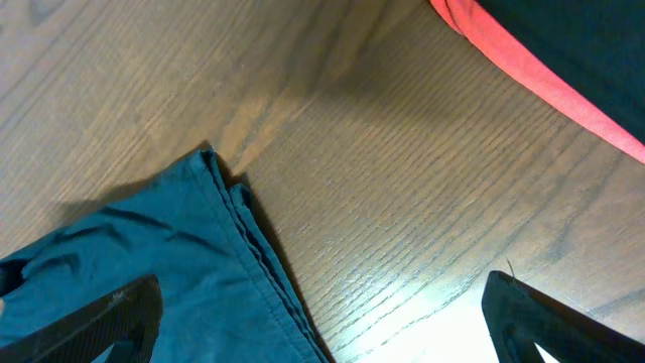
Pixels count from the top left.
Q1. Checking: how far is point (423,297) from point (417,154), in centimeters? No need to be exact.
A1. They're about 10 centimeters apart.

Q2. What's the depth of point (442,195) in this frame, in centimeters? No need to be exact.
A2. Roughly 22 centimeters.

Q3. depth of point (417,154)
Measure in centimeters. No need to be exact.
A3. Looks like 22 centimeters.

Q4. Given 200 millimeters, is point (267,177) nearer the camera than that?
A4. no

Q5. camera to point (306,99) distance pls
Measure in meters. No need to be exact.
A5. 0.24 meters from the camera.

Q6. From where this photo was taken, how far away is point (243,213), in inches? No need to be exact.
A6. Looks like 10 inches.

